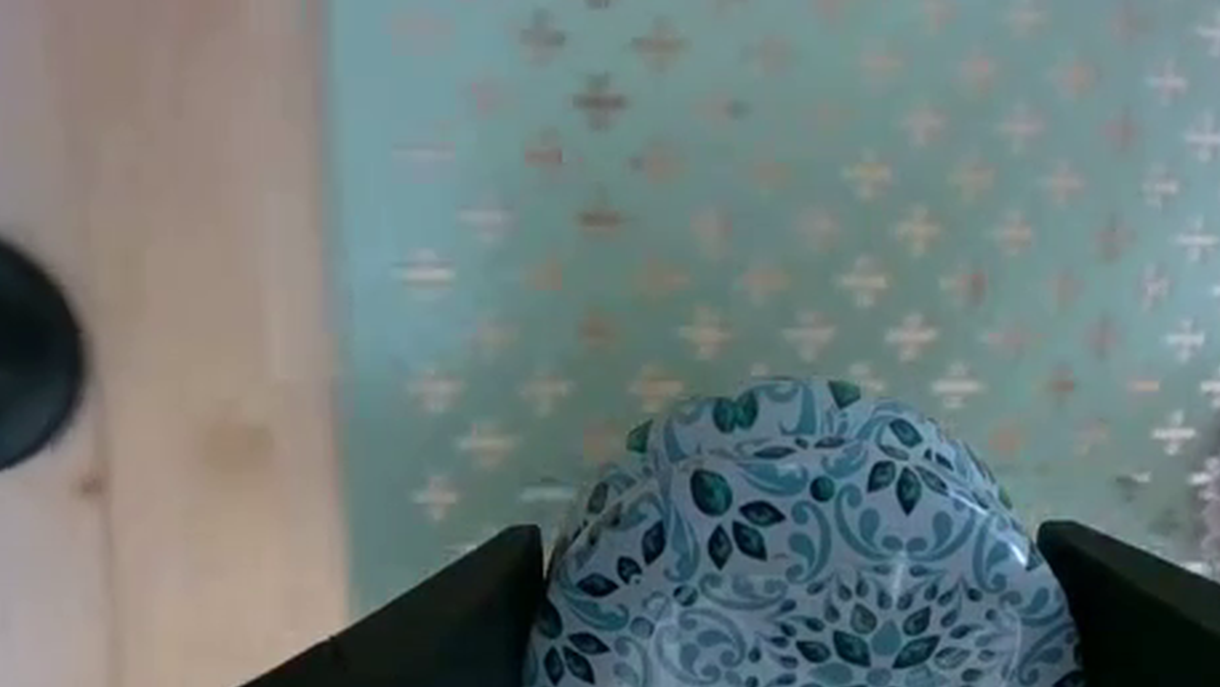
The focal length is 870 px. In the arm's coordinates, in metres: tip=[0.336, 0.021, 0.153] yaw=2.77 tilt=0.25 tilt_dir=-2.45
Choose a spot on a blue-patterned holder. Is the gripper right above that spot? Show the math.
Blue-patterned holder: pixel (797, 645)
Where the gripper would land: (813, 573)
Gap right in the image ≈ -0.006 m
Gap up in the image ≈ -0.001 m
Image right, in the arm's axes = (cos(yaw), sin(yaw)) = (cos(2.77), sin(2.77)) = (-0.932, 0.363)
Image up, in the arm's axes = (-sin(yaw), cos(yaw)) = (-0.363, -0.932)
Move = gap right × image right + gap up × image up = -0.006 × (-0.932, 0.363) + (-0.001) × (-0.363, -0.932) = (0.006, -0.001) m
New position = tip + move = (0.336, 0.021) + (0.006, -0.001) = (0.342, 0.020) m
Distance to move = √(0.006² + (-0.001)²) = 0.006 m
Lined up (within 0.02 m)? 0.006 < 0.02, so yes
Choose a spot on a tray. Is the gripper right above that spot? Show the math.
Tray: pixel (677, 190)
Where the gripper would land: (813, 573)
Gap right in the image ≈ -0.015 m
Gap up in the image ≈ 0.049 m
Image right, in the arm's axes = (cos(yaw), sin(yaw)) = (cos(2.77), sin(2.77)) = (-0.932, 0.363)
Image up, in the arm's axes = (-sin(yaw), cos(yaw)) = (-0.363, -0.932)
Move = gap right × image right + gap up × image up = -0.015 × (-0.932, 0.363) + 0.049 × (-0.363, -0.932) = (-0.004, -0.051) m
New position = tip + move = (0.336, 0.021) + (-0.004, -0.051) = (0.332, -0.030) m
Distance to move = √((-0.004)² + (-0.051)²) = 0.051 m
Lined up (within 0.02 m)? 0.051 ≥ 0.02, so no
